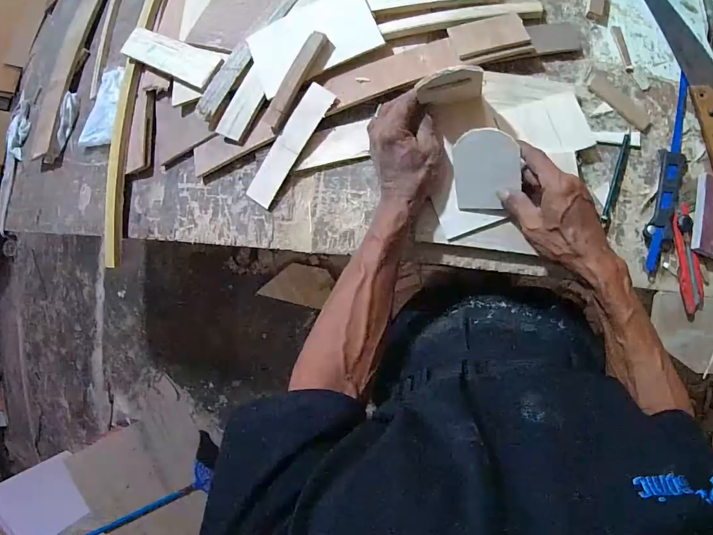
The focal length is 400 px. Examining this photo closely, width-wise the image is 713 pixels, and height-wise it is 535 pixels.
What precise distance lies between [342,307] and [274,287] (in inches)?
44.84

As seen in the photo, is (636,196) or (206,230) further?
(206,230)

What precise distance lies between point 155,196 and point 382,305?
41.8cm

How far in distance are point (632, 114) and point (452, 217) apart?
272 mm

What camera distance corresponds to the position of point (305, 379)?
349 millimetres

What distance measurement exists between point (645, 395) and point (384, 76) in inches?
17.42

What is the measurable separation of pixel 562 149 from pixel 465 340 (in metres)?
0.237

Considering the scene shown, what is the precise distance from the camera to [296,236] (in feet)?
1.628

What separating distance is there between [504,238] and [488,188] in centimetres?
5.7

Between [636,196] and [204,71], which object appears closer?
[636,196]

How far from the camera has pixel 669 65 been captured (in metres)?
0.364

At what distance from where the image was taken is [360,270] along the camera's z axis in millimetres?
384

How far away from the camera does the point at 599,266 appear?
29.9 cm

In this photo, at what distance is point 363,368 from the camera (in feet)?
1.175

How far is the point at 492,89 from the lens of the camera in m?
0.413

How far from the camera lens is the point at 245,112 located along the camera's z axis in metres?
0.483

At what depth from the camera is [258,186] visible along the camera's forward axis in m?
0.495

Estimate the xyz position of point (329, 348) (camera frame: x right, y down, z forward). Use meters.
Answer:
(-0.026, 0.073, 0.358)

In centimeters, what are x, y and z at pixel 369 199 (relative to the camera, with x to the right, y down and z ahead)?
(1.4, -8.0, 46.7)

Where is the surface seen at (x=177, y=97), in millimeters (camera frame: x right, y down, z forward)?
(-273, -248, 510)

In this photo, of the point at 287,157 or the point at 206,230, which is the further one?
the point at 206,230
